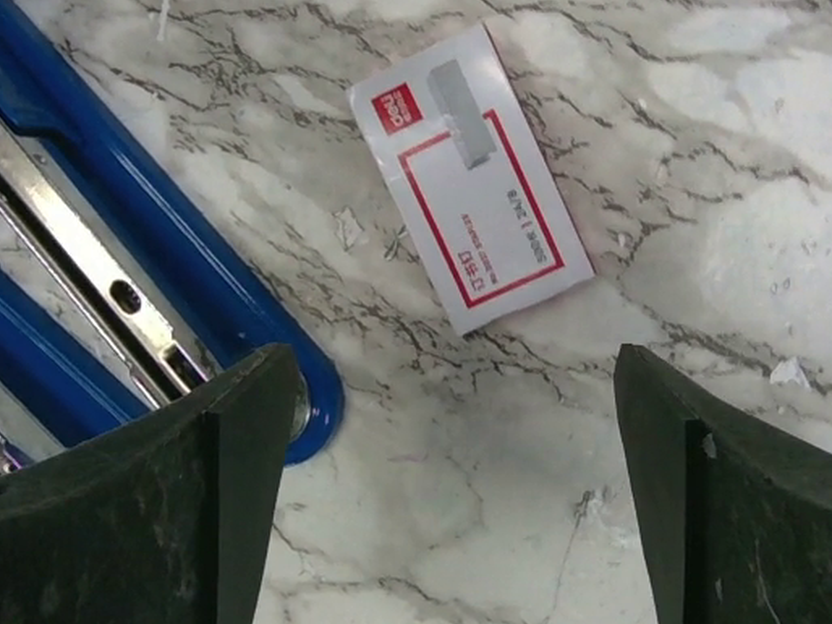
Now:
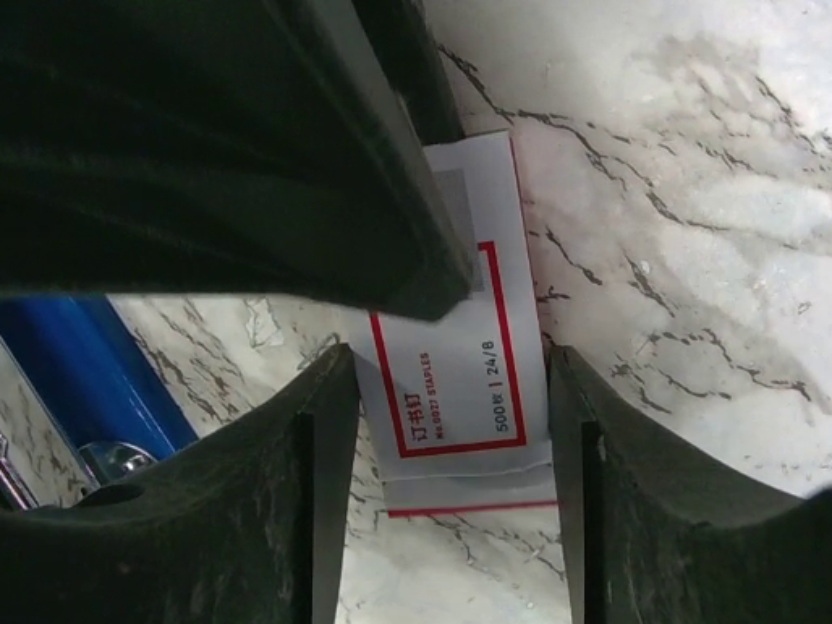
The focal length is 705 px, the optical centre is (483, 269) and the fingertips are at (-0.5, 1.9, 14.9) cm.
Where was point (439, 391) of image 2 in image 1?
[484, 243]
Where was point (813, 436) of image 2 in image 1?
[820, 213]
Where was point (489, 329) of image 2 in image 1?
[510, 181]
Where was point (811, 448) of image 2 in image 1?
[822, 223]
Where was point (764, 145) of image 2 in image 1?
out of view
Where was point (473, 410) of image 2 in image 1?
[515, 252]
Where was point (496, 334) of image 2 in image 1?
[516, 183]
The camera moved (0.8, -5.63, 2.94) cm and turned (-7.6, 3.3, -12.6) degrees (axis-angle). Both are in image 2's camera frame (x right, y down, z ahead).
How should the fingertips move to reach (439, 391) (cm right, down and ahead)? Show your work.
Match in image 1: (484, 243)
Lens distortion: small
Corrected for the turn = (484, 243) rotated by (7.6, -3.3, 12.6) degrees = (459, 145)
Shift in y = 145 - 391 = -246 px
Pixels from centre = 145 - 269 = -124 px
Depth = (focal length · move down - pixels from centre · move ahead) / shift = (705 · (-5.63) - (-124) · 2.94) / (-246) = (-3969.15 - (-364.56)) / (-246) = -3604.59 / (-246) = 14.7 cm
Right of the camera = (x - centre x) · depth / focal length = (439 - 483) · 14.7 / 705 = -0.9 cm
Down from the camera = (y - centre y) · depth / focal length = (391 - 269) · 14.7 / 705 = 2.5 cm
From the fingertips = (right, down, depth) - fingertips = (-0.9, 2.5, 14.7) - (-0.5, 1.9, 14.9) = (-0.4, 0.6, -0.2) cm
Between the fingers? yes
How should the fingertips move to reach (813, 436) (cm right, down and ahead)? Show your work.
Match in image 1: (820, 213)
Lens distortion: small
Corrected for the turn = (820, 213) rotated by (7.6, -3.3, 12.6) degrees = (790, 191)
Shift in y = 191 - 436 = -245 px
Pixels from centre = 191 - 269 = -78 px
Depth = (focal length · move down - pixels from centre · move ahead) / shift = (705 · (-5.63) - (-78) · 2.94) / (-245) = (-3969.15 - (-229.32)) / (-245) = -3739.83 / (-245) = 15.3 cm
Right of the camera = (x - centre x) · depth / focal length = (813 - 483) · 15.3 / 705 = 7.2 cm
Down from the camera = (y - centre y) · depth / focal length = (436 - 269) · 15.3 / 705 = 3.6 cm
From the fingertips = (right, down, depth) - fingertips = (7.2, 3.6, 15.3) - (-0.5, 1.9, 14.9) = (7.7, 1.7, 0.4) cm
Between the fingers? no
